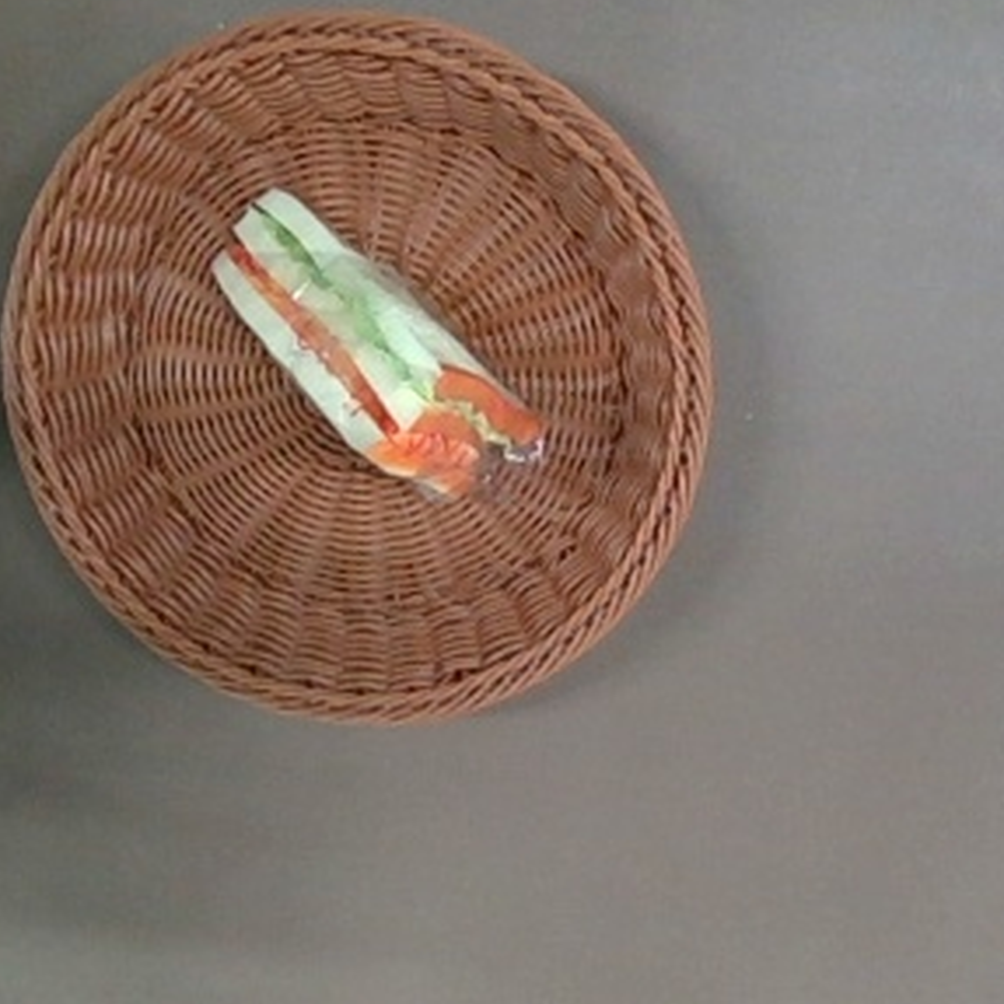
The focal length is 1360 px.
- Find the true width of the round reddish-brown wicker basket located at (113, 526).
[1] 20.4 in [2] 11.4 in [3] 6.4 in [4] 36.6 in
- 2
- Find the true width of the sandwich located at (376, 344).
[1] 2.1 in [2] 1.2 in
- 1
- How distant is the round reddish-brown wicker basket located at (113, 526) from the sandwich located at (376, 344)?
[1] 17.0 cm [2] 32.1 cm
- 1
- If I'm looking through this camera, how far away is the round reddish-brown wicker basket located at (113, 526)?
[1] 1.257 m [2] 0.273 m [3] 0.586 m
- 3
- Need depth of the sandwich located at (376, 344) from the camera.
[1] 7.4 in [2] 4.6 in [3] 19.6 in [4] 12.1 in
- 3
